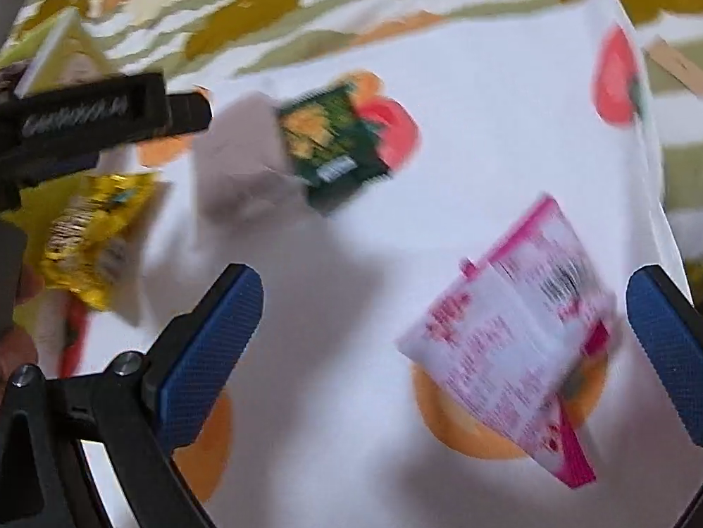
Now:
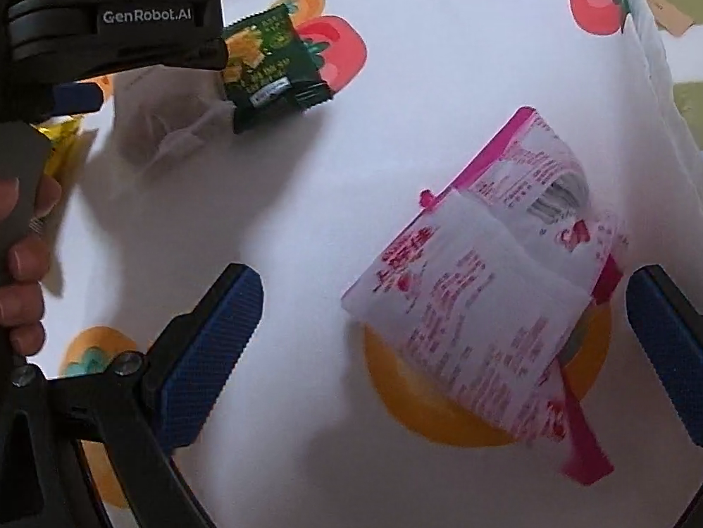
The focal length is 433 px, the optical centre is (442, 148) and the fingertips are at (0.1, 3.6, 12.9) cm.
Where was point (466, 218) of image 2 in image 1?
[495, 289]
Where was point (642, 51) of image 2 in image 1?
[643, 151]
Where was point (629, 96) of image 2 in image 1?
[631, 189]
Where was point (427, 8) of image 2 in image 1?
[470, 97]
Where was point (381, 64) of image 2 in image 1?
[432, 148]
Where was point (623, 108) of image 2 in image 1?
[626, 197]
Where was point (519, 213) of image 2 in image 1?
[534, 289]
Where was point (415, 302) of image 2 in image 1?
[455, 349]
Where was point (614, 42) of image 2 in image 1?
[626, 135]
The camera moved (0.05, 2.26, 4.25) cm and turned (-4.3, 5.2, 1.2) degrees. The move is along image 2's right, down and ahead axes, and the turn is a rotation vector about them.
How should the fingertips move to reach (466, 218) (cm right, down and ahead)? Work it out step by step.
Match in image 1: (495, 289)
Lens distortion: too large to triangulate
Estimated depth ≈ 12.3 cm
Right of the camera = (x − centre x) × depth / focal length = (466 − 442) × 12.3 / 433 = 0.7 cm
Down from the camera = (y − centre y) × depth / focal length = (218 − 148) × 12.3 / 433 = 2.0 cm
From the fingertips = (right, down, depth) − fingertips = (0.7, 2.0, 12.3) − (0.1, 3.6, 12.9) = (0.6, -1.6, -0.6) cm
Between the fingers? maybe
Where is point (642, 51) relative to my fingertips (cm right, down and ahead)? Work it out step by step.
Match in image 1: (643, 151)
Lens distortion: too large to triangulate
Estimated depth ≈ 14.6 cm
Right of the camera ≈ 7.4 cm
Down from the camera ≈ -3.6 cm
From the fingertips = (right, down, depth) − fingertips = (7.4, -3.6, 14.6) − (0.1, 3.6, 12.9) = (7.3, -7.2, 1.7) cm
Between the fingers? no
